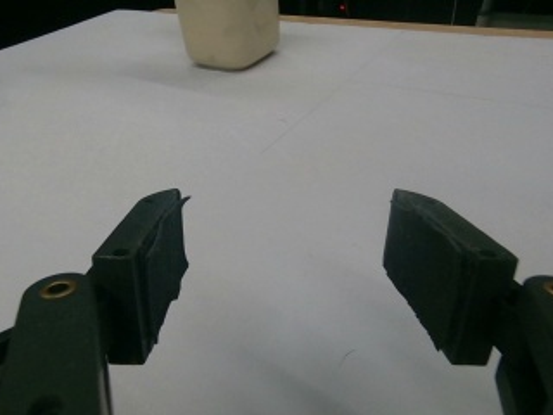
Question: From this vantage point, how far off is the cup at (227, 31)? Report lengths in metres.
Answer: 0.337 m

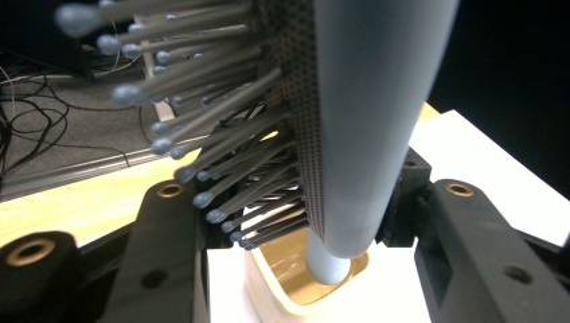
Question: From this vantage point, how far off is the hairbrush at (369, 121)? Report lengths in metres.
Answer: 0.051 m

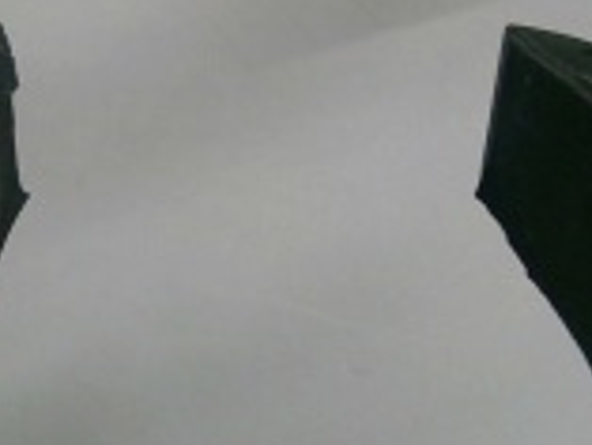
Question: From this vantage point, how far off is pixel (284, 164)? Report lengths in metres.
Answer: 0.257 m

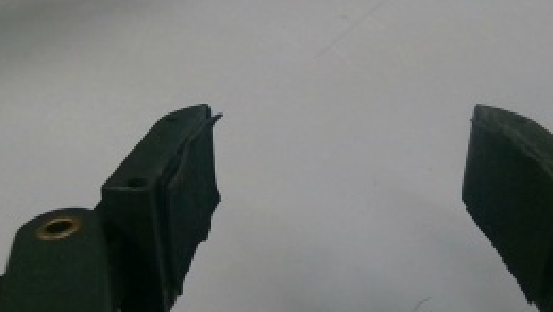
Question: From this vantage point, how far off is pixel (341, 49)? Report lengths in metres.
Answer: 0.247 m

